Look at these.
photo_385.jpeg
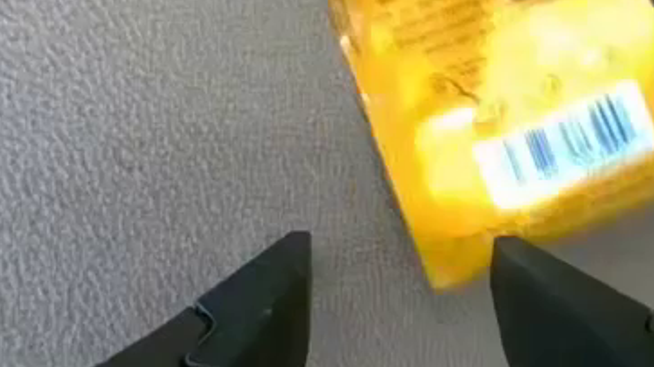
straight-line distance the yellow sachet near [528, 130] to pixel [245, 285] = 5.9 centimeters
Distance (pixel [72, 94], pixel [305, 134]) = 4.2 centimeters
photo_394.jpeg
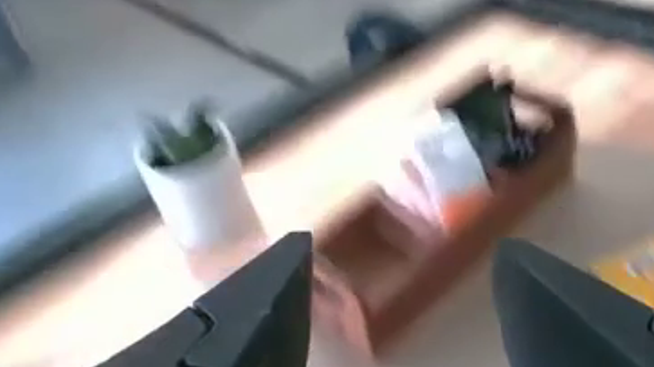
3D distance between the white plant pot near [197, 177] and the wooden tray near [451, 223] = 19.8 centimeters
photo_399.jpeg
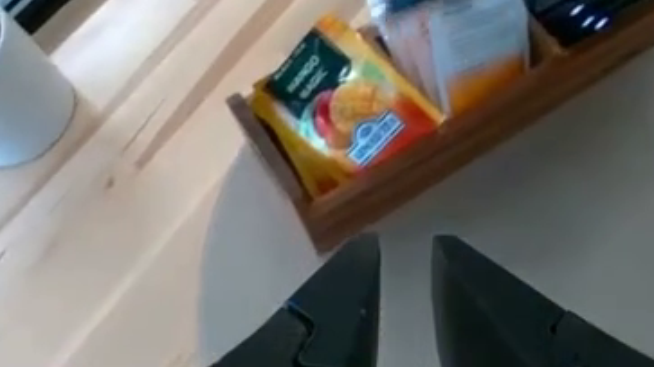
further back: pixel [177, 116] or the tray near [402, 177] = Pixel [177, 116]
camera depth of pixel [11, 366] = 31.9 centimeters
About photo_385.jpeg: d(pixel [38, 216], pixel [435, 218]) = 7.0 centimeters
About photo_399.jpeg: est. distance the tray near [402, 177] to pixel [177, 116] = 15.7 centimeters
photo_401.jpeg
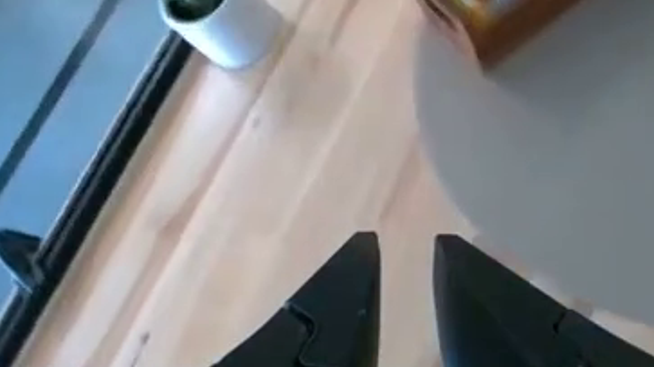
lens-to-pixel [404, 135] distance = 45.1 centimeters
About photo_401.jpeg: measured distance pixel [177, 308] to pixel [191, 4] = 24.9 centimeters
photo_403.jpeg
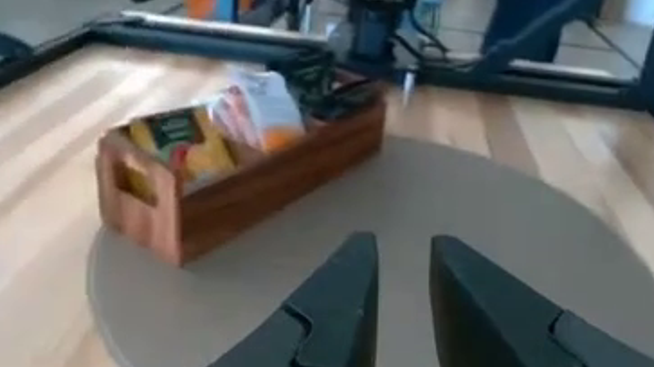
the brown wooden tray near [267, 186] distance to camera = 43.0 centimeters
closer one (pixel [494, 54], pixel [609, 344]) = Pixel [609, 344]
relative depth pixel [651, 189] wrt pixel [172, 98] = -11.9 centimeters
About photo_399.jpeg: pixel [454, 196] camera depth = 32.3 centimeters
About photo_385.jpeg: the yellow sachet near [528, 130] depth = 10.6 centimeters
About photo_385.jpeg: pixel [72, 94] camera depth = 10.3 centimeters
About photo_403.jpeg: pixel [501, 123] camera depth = 64.6 centimeters
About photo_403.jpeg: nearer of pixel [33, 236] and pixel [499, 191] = Pixel [33, 236]
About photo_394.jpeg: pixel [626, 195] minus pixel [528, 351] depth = 37.6 centimeters
